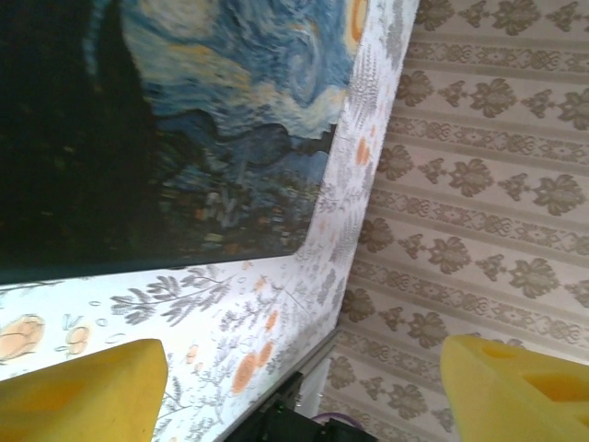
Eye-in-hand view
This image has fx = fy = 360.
Range to the spot at pixel [483, 395] in metres? Answer in a sentence.
=> The spot at pixel [483, 395] is at a depth of 0.074 meters.
how much deeper in the frame is the spot at pixel [373, 399] than the spot at pixel [256, 112]
I need it in metres. Answer in a sentence.
=> From the viewpoint, the spot at pixel [373, 399] is farther than the spot at pixel [256, 112] by approximately 0.571 meters.
The spot at pixel [214, 250] further away than the spot at pixel [85, 359]? (yes/no)
=> yes
Say which is nearer to the lens: the spot at pixel [167, 281] or the spot at pixel [493, 357]. Answer in a sentence.
=> In the comparison between the spot at pixel [167, 281] and the spot at pixel [493, 357], the closer to the camera is the spot at pixel [493, 357].
